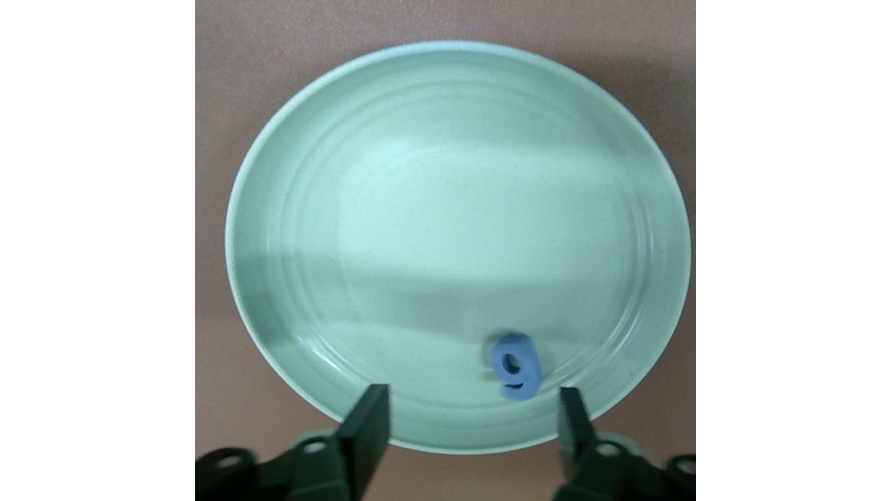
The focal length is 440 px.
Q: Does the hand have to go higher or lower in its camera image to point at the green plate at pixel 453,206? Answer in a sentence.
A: Seen from the hand camera, aiming at the green plate at pixel 453,206 calls for a shift up.
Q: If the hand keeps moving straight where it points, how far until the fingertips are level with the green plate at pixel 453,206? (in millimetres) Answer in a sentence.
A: Only counting the approach direction, the green plate at pixel 453,206 is forward of the fingertip plane by 38 millimetres.
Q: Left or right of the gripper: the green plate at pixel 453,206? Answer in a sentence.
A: The side of the gripper that the green plate at pixel 453,206 is on is the left.
